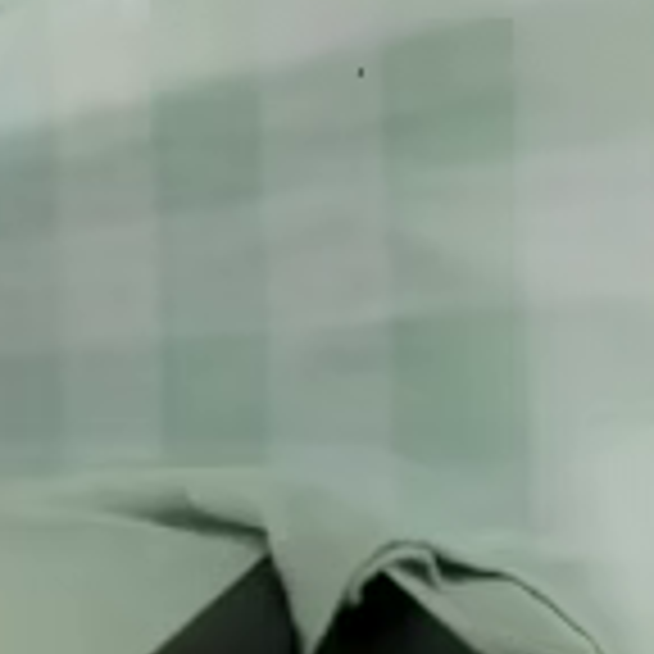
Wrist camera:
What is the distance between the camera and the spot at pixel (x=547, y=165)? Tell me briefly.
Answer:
The depth is 28.4 centimeters.
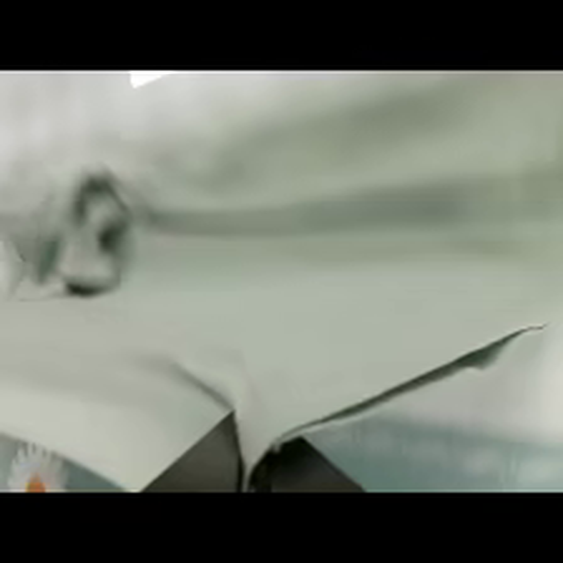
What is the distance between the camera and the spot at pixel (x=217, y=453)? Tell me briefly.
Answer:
The depth is 15.3 centimeters.
